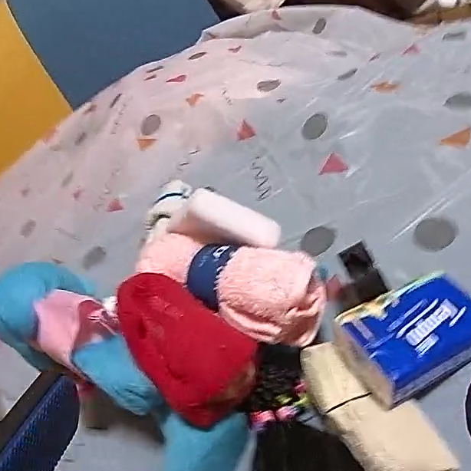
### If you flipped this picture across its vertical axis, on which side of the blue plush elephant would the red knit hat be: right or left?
left

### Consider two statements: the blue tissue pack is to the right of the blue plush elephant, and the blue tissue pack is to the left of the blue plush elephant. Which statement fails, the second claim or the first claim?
the second claim

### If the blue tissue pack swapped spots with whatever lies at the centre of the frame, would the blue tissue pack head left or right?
left

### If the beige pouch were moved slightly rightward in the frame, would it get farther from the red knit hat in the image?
yes

